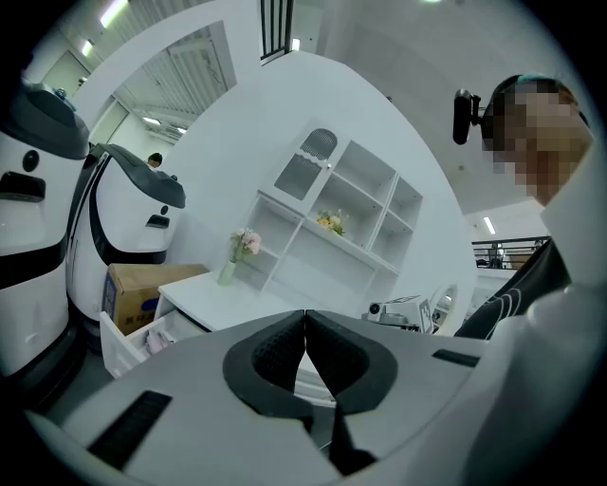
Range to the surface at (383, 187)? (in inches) 38.8 inches.
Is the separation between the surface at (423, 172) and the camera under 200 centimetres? Yes.
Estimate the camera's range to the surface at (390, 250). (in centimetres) 102.5 centimetres.
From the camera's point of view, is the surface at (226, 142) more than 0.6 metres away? Yes.
